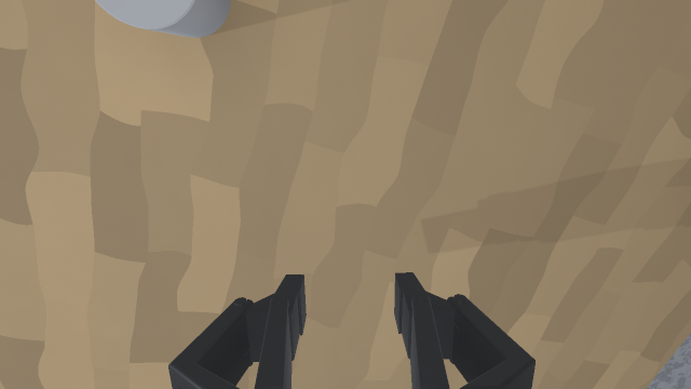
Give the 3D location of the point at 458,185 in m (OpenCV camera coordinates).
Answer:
(0.063, -0.005, 0.184)

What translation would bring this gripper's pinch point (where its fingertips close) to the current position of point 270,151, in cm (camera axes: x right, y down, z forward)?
(-4.0, -6.9, 0.9)

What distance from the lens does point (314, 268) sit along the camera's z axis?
0.635 feet

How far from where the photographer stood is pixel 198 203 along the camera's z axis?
17.0 cm

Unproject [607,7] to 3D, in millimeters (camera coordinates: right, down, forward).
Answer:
(125, -89, 157)

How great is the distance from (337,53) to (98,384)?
24.6 cm

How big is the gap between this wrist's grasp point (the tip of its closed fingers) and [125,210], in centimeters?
12.1

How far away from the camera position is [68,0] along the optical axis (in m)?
0.13

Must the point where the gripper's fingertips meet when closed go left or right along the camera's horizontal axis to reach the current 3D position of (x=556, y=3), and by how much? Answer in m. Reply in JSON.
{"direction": "right", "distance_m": 0.097}

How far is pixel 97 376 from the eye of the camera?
0.20 meters

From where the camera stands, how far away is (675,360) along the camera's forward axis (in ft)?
5.53

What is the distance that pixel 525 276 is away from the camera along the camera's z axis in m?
0.21

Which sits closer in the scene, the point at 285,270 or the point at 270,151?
the point at 270,151

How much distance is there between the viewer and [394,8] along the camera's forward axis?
146 mm

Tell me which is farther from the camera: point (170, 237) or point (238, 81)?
point (170, 237)

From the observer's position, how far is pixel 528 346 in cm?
24.1

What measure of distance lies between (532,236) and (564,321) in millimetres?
83

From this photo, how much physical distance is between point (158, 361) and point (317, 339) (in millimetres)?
101

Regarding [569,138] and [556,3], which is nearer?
[556,3]

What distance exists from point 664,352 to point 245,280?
1.083 feet

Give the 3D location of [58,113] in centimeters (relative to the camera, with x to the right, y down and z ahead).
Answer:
(-12.8, -3.6, 14.7)

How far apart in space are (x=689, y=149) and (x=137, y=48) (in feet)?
0.98

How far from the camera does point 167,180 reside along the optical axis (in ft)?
0.54

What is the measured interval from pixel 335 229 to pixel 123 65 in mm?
126
